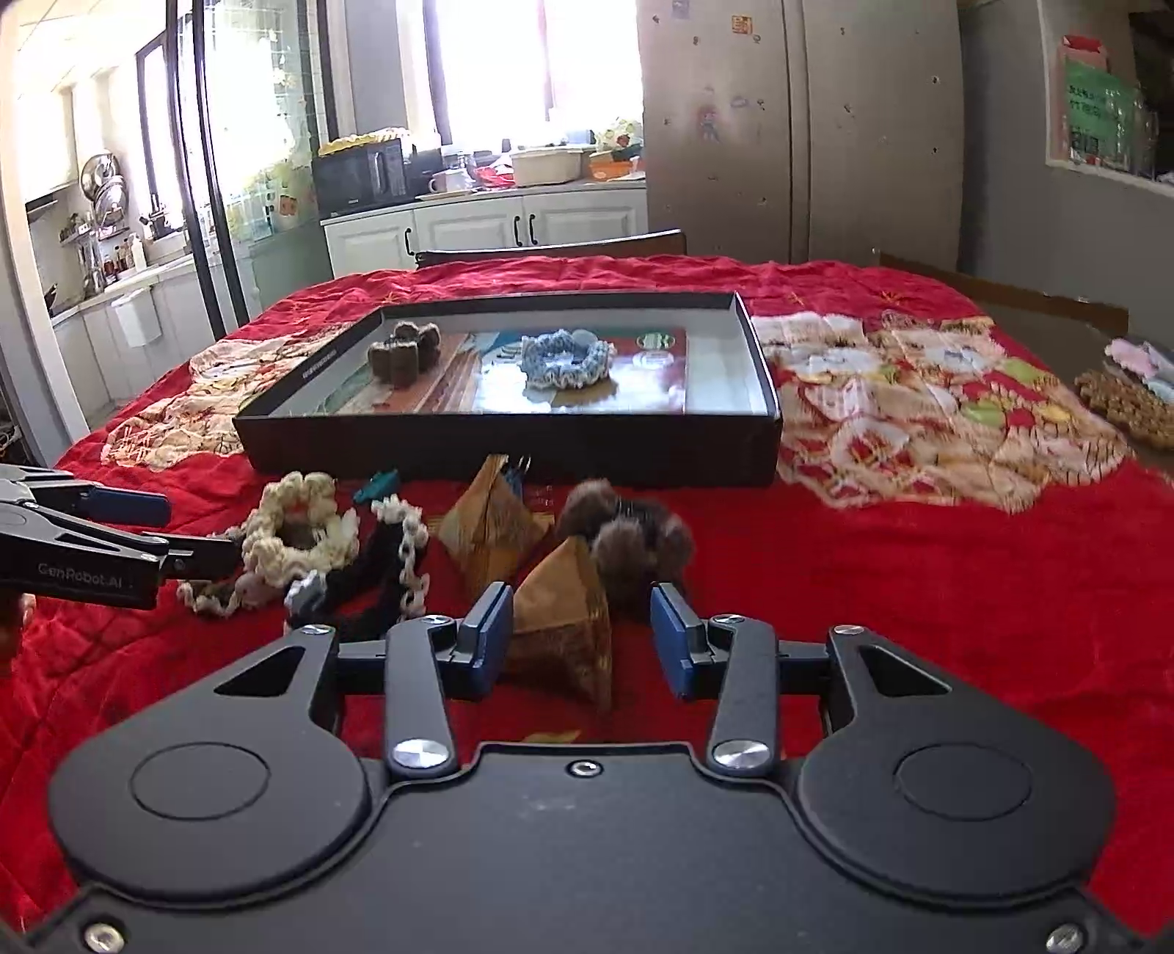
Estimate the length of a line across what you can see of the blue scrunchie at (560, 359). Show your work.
Actual size: about 6.2 cm
Endpoints: (520, 359), (610, 359)
Size in the image = 610 - 520 = 90 px
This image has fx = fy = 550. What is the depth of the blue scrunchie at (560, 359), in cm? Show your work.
Distance = focal length * actual size / size in the image = 550 * 6.2 / 90 = 37.9 cm
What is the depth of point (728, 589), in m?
0.21
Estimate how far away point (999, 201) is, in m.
1.00
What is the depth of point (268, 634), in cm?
19.4
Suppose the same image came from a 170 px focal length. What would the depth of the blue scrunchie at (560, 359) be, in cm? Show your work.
Distance = focal length * actual size / size in the image = 170 * 6.2 / 90 = 11.7 cm
